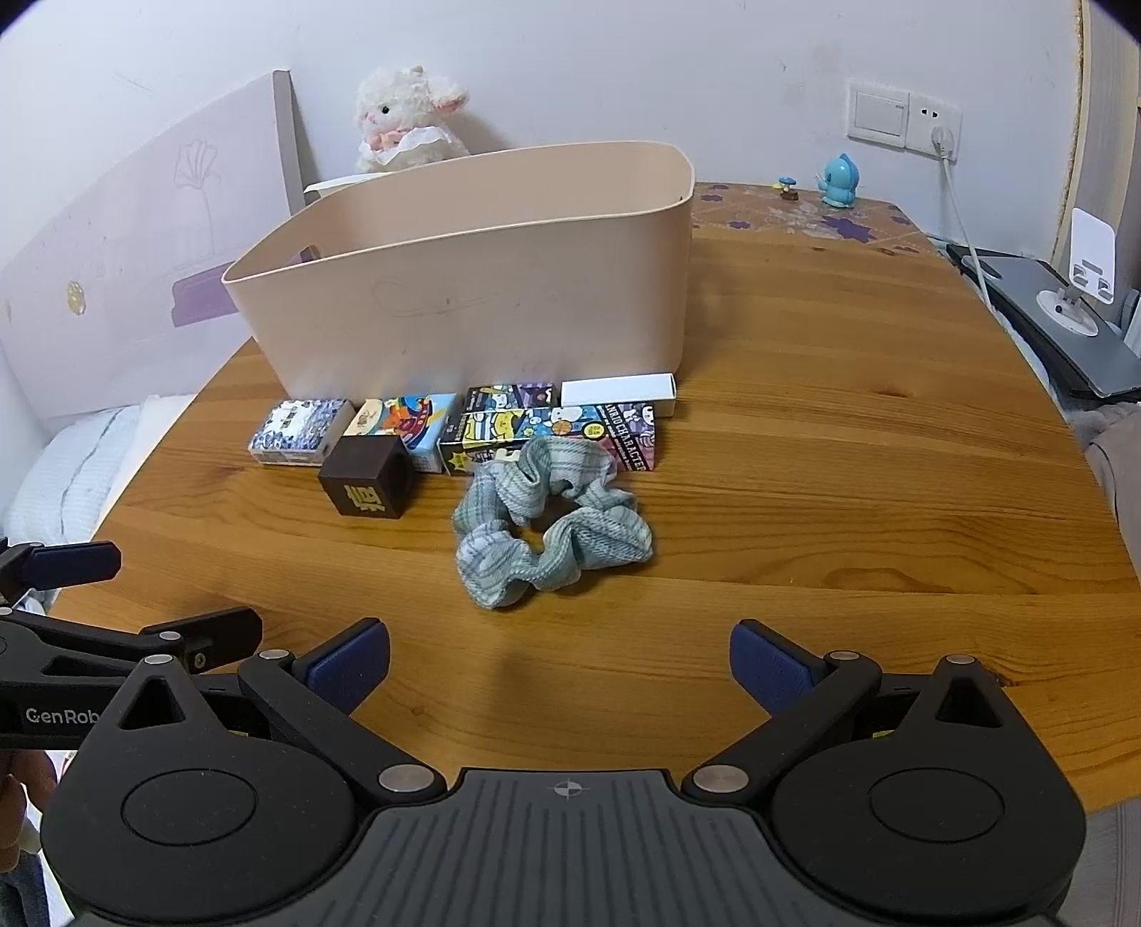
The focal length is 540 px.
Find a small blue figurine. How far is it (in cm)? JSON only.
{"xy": [841, 175], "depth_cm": 49.6}
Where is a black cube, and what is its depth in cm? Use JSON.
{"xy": [366, 474], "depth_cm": 25.4}
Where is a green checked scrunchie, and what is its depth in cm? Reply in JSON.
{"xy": [604, 533], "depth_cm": 21.2}
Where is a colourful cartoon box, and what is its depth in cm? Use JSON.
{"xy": [418, 420], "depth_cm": 29.1}
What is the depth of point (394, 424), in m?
0.29
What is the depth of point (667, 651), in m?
0.21
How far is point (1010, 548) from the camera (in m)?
0.21
